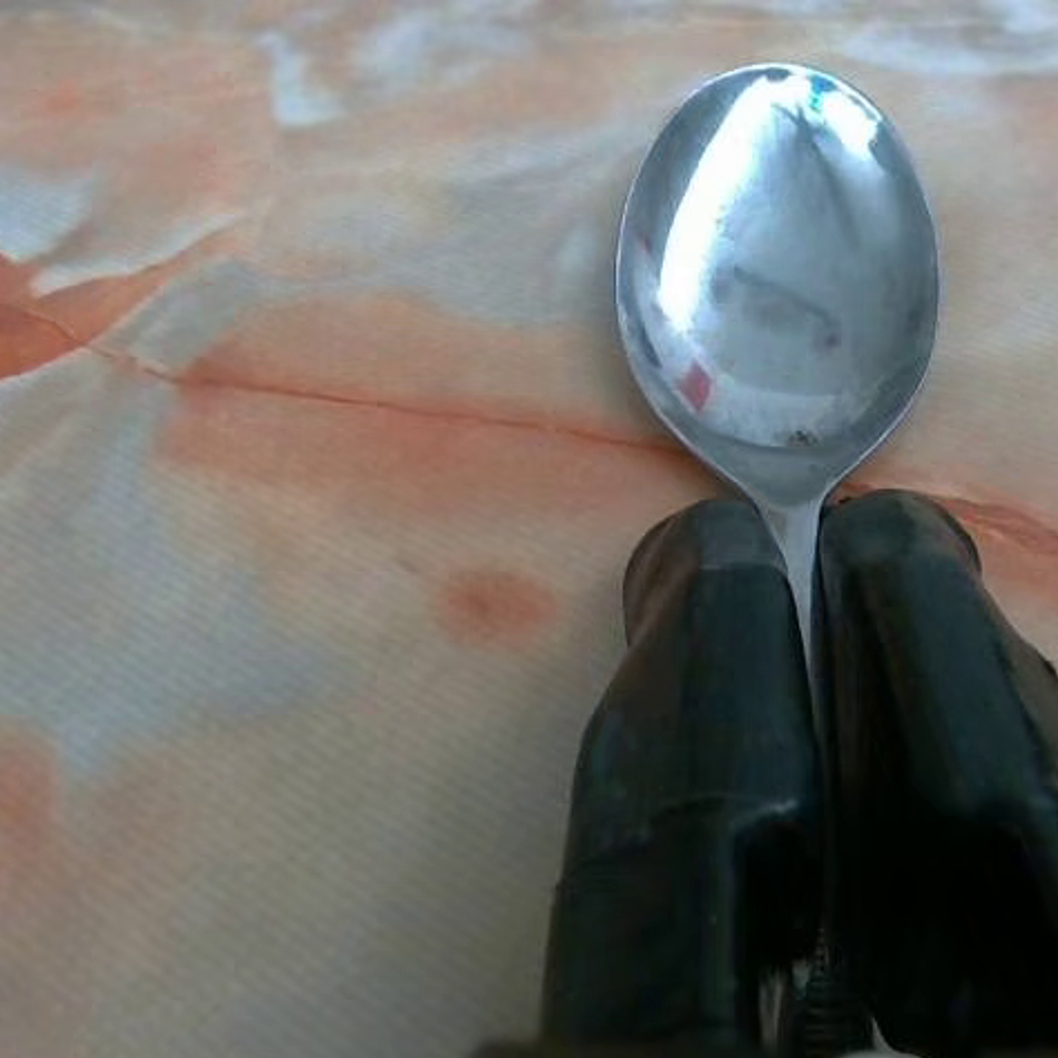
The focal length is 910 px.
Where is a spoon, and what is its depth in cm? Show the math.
Position in the image: (780, 271)
Endpoints: (616, 268), (913, 398)
Apparent size = √((913 - 616)² + (398 - 268)²) = 324 px
True size ≈ 4.5 cm
Distance = focal length · true size / apparent size = 910 · 4.5 / 324 = 12.6 cm
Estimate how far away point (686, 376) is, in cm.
11.9
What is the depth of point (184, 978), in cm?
8.4
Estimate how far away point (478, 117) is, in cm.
14.7
